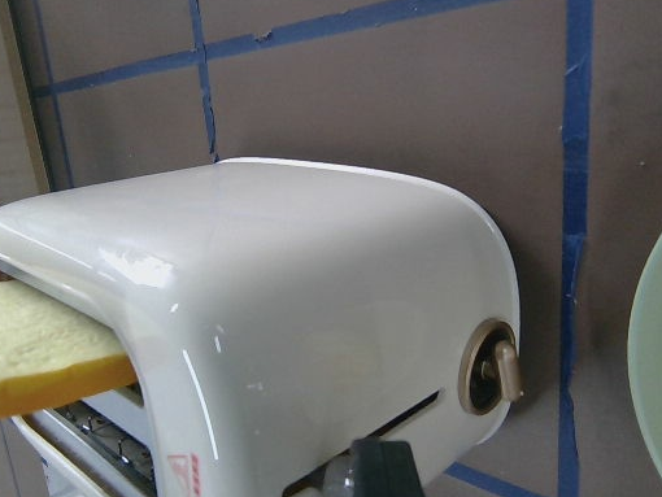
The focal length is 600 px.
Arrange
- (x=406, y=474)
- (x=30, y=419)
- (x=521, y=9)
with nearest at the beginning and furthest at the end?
1. (x=406, y=474)
2. (x=521, y=9)
3. (x=30, y=419)

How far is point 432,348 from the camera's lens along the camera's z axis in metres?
0.210

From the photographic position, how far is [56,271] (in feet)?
0.705

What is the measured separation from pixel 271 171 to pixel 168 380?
0.546 feet

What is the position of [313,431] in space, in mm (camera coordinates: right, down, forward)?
(-5, 53, 171)

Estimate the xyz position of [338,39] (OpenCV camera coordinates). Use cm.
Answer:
(0.4, -10.7, 31.0)

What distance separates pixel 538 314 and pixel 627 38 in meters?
0.118

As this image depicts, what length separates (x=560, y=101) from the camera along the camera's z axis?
238 mm

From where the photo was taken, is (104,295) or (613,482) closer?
(104,295)

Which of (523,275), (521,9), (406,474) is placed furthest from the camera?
(523,275)

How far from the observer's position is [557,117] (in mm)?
240

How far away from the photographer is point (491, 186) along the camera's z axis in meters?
0.268

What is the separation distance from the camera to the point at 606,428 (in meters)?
0.257

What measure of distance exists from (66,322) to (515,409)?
0.203 metres

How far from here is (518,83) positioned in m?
0.249

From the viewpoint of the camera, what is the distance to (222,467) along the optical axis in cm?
16.3

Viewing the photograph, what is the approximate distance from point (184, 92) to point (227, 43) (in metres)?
0.060

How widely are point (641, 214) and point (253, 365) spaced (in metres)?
0.160

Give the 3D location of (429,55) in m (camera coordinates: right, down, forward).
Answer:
(0.045, -0.089, 0.275)

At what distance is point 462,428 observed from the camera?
22.7cm

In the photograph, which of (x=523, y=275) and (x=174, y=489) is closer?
(x=174, y=489)

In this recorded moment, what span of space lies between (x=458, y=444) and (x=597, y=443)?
77 mm

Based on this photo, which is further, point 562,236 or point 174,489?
point 562,236
